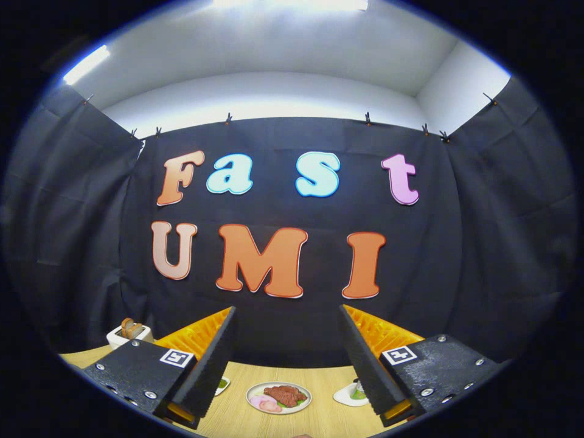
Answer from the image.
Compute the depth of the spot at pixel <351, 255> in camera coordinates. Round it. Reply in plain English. Judging by eye, the spot at pixel <351, 255> is 73 centimeters from the camera.
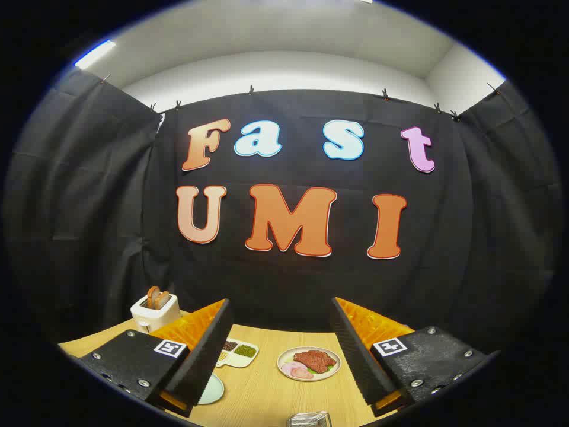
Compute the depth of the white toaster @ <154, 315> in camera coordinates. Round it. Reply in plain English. Judging by eye, the white toaster @ <154, 315> is 40 centimeters from the camera.
